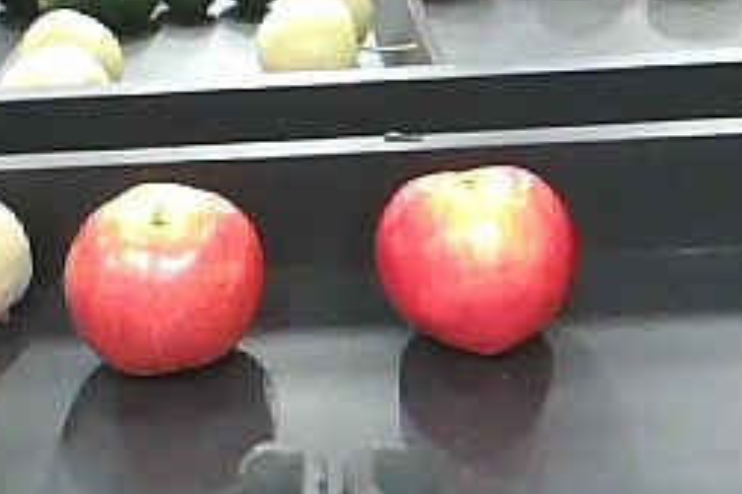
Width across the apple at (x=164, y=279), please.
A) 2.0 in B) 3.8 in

B) 3.8 in

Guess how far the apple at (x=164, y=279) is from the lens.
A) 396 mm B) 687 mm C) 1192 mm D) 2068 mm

B) 687 mm

